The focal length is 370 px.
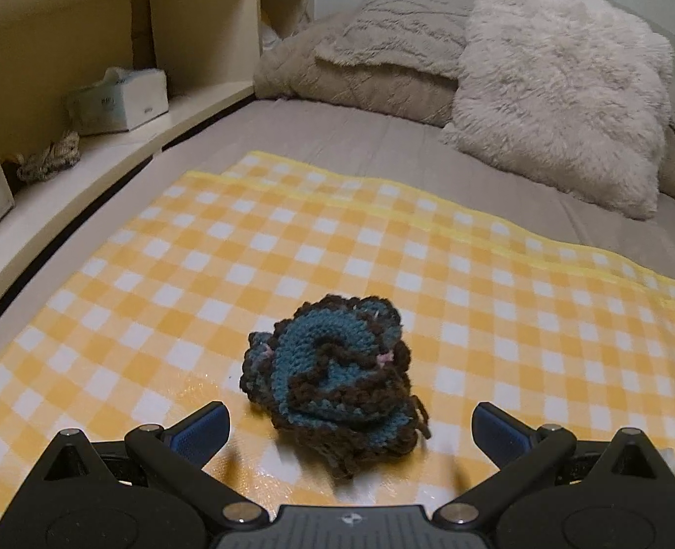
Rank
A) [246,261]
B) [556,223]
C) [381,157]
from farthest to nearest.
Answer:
1. [381,157]
2. [556,223]
3. [246,261]

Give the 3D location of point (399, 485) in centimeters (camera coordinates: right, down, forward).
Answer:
(3.0, 10.2, 15.7)

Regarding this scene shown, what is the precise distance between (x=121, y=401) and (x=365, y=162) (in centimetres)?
36.3

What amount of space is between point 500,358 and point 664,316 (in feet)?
0.728

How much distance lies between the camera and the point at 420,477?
160mm

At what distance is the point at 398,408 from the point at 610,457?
0.319 ft

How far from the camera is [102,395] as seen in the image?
0.170 meters

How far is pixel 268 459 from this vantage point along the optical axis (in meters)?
0.161

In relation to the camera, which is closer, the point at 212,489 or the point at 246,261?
the point at 212,489

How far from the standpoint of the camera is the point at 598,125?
0.381 m

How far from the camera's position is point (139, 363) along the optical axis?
0.191m

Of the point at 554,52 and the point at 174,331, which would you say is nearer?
the point at 174,331

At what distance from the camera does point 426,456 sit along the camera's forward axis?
17.0 centimetres

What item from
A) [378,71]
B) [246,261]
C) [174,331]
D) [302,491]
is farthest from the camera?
[378,71]

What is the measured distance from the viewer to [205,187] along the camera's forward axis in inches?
13.46

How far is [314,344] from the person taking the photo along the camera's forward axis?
16.4 cm

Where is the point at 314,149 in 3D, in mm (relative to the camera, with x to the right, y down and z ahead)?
(-30, -158, 445)

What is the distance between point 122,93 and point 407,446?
0.527m

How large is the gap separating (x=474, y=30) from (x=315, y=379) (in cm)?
55.7

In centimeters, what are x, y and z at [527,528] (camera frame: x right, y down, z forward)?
(3.3, 4.3, 4.6)

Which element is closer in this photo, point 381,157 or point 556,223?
point 556,223

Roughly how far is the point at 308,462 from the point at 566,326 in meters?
0.222

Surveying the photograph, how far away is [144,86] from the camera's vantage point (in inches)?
16.89
